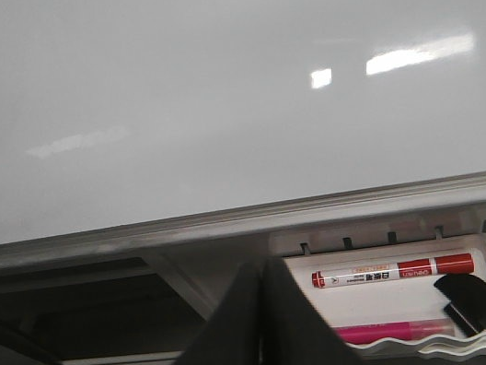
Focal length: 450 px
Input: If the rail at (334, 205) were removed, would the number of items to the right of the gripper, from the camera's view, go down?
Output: Yes
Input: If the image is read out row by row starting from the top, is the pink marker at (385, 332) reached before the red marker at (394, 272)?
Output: No
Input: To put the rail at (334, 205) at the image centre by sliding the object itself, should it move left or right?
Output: Left
